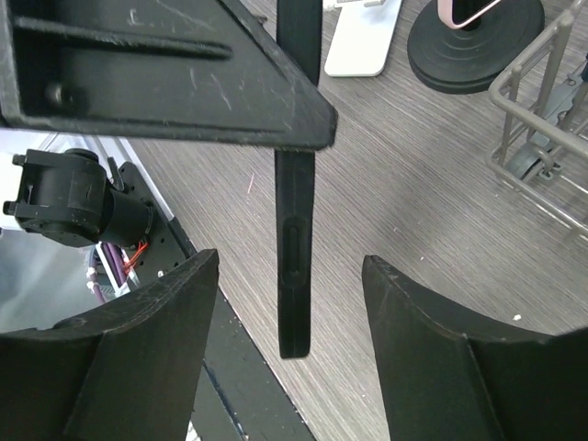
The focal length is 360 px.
Which object has the greater depth, point 282,151 or point 436,392?
A) point 282,151 B) point 436,392
A
Depth reading at point 402,344?
A) 94 millimeters B) 860 millimeters C) 411 millimeters D) 197 millimeters
A
Which has more distance from the camera: point 223,191 or point 242,427?
A) point 242,427 B) point 223,191
B
Which is at a greater distance from the camera, point 459,412 or point 376,51?
A) point 459,412 B) point 376,51
B
Give an estimate of the distance between point 242,427 and point 223,191.
A) 59 millimeters B) 153 millimeters C) 245 millimeters D) 95 millimeters
C
How far off is point 402,344 from point 436,392?
A) 10 millimeters B) 23 millimeters
B
